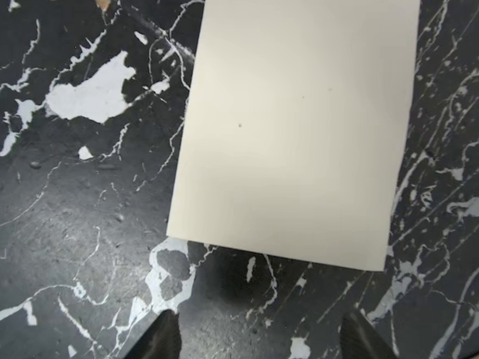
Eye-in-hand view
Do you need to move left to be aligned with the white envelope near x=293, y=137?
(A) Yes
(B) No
B
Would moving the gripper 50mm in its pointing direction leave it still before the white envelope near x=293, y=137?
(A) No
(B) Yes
B
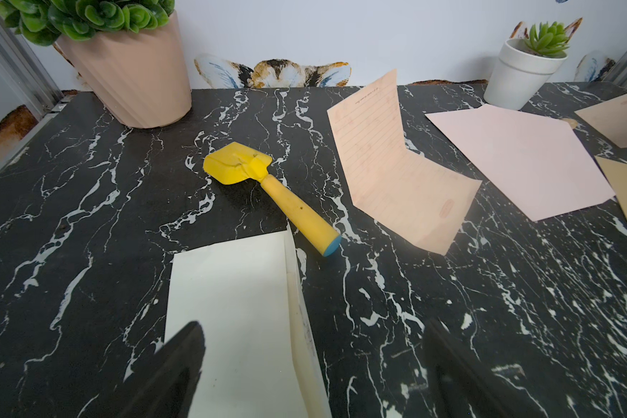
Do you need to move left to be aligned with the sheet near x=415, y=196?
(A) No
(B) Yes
A
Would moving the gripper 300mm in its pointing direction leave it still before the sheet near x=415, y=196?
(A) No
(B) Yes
A
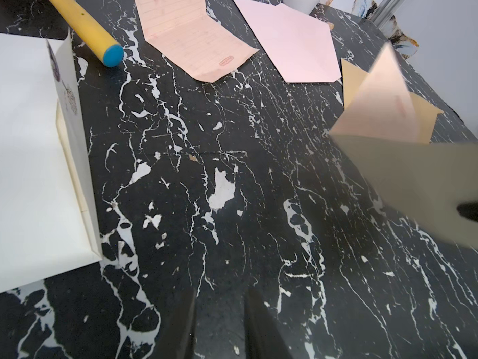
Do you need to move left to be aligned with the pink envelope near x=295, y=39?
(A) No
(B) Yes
A
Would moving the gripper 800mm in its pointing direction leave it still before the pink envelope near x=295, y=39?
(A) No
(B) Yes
A
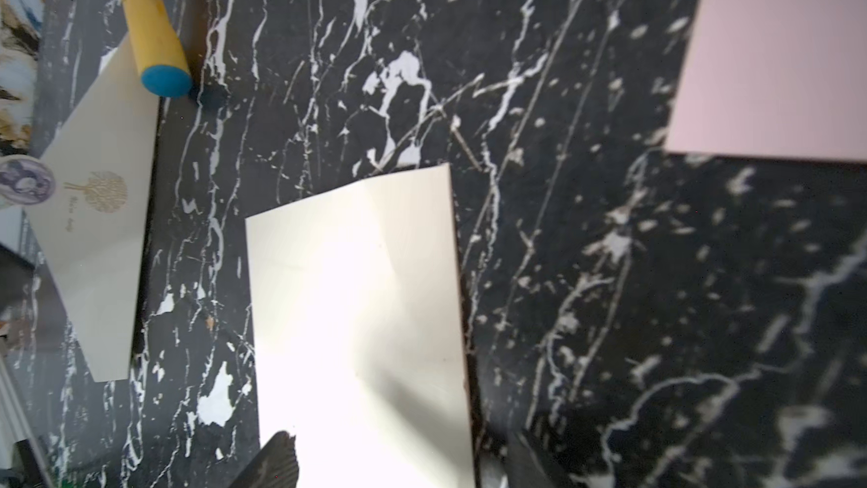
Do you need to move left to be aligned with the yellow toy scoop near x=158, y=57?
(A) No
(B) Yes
B
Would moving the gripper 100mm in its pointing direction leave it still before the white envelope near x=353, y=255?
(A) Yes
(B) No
B
